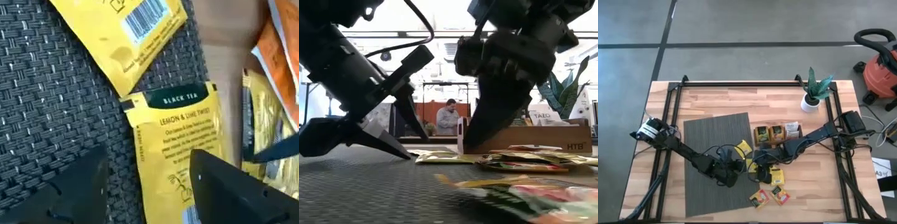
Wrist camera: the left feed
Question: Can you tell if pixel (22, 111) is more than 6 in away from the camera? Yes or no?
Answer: no

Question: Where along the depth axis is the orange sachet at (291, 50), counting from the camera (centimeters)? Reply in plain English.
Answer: The camera is separated from the orange sachet at (291, 50) by 20.5 cm.

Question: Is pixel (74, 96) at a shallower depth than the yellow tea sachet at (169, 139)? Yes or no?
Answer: yes

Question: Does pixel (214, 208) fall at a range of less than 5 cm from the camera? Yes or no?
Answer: no

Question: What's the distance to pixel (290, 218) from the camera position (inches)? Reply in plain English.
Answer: Pixel (290, 218) is at a depth of 2.5 in.

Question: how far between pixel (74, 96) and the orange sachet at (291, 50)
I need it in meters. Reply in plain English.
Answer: The straight-line distance between pixel (74, 96) and the orange sachet at (291, 50) is 0.162 m.

